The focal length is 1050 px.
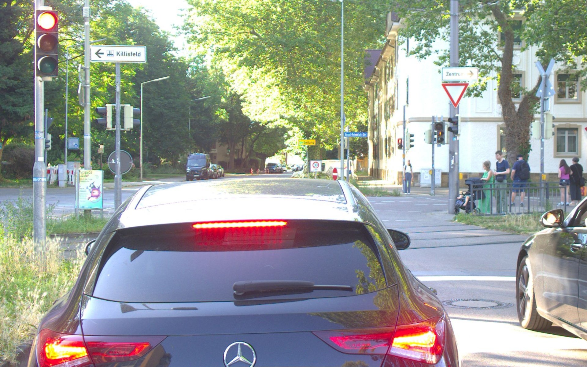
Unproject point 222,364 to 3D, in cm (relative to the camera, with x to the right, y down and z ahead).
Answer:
(-23, 61, 350)

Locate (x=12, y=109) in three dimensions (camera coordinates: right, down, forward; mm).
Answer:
(-15965, -3972, 59833)

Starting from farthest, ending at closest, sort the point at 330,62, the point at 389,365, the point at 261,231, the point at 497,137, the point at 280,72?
the point at 280,72, the point at 330,62, the point at 497,137, the point at 261,231, the point at 389,365

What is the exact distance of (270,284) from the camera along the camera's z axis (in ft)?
12.7

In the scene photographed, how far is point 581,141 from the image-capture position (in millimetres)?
58561

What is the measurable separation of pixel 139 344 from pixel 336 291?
2.54 ft

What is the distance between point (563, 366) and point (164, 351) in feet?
15.8

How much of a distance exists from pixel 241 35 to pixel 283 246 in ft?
207

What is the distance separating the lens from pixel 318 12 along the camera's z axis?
6298 cm

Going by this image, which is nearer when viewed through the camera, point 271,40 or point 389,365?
point 389,365

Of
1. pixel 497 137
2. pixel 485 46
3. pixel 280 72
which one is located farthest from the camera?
pixel 280 72

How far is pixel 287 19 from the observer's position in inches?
2642

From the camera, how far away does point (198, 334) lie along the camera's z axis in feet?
11.9

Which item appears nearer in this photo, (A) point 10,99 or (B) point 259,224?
(B) point 259,224

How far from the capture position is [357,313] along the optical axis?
376cm

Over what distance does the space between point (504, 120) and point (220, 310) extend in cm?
5587

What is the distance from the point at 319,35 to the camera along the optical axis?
62089 mm

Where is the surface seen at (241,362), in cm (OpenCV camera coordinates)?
(-17, 63, 361)

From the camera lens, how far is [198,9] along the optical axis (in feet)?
217

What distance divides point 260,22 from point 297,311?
6083 cm

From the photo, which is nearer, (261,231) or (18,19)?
(261,231)

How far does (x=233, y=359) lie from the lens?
142 inches

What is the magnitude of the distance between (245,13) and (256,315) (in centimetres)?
5887
